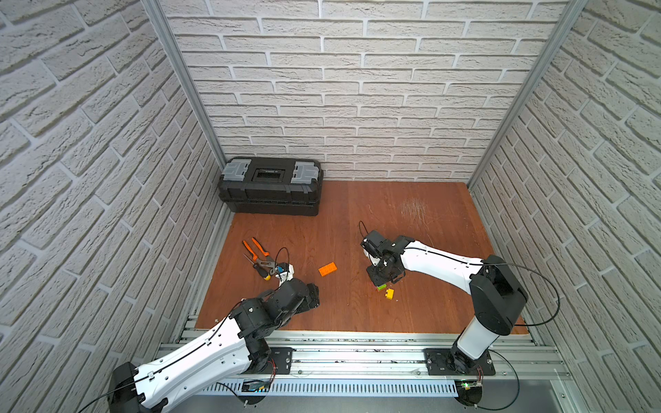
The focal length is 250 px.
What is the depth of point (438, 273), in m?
0.551
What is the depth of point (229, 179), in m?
1.001
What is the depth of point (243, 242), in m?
1.003
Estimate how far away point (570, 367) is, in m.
0.741
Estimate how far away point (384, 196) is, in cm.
118.8
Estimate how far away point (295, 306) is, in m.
0.598
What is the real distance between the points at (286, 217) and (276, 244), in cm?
13.7
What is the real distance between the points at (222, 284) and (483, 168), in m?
1.212
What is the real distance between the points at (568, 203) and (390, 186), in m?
0.663
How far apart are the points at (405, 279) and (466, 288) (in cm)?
43.9
